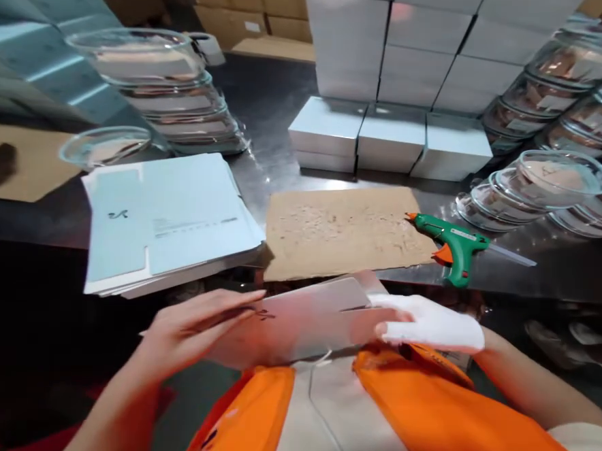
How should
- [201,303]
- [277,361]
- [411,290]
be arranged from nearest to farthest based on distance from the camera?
[201,303]
[277,361]
[411,290]

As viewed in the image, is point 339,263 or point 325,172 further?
point 325,172

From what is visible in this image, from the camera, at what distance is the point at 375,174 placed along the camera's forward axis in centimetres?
55.6

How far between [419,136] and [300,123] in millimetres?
248

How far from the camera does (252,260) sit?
1.449 feet

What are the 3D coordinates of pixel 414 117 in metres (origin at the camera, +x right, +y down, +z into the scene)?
(0.248, -0.323, 0.426)

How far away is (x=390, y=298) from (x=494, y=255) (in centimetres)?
27.6

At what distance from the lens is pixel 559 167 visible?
0.240 meters

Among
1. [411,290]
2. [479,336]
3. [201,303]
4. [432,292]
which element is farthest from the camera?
[411,290]

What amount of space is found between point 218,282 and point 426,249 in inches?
41.83

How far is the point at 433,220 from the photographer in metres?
0.386

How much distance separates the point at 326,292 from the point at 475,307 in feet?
1.399

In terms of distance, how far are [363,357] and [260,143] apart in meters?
0.710

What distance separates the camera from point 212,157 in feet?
1.673

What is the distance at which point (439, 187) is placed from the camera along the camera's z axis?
0.525 m

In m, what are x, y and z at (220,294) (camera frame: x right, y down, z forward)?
(-0.087, 0.105, 0.290)

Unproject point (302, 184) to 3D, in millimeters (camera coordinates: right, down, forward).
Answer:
(8, -131, 532)

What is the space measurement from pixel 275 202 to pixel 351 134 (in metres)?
0.251

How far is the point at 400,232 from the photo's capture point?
41.7 centimetres

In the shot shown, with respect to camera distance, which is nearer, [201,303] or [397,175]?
[201,303]

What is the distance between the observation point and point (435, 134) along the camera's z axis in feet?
1.273

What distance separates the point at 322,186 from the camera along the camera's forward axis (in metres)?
0.517

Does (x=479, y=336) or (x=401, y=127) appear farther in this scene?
(x=401, y=127)
